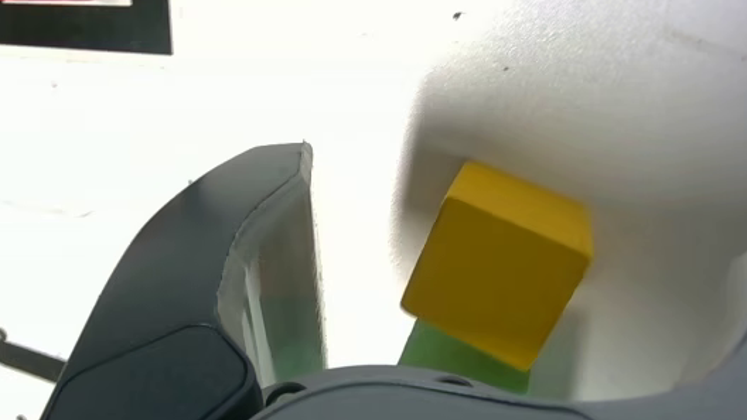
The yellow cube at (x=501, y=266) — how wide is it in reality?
0.039 m.
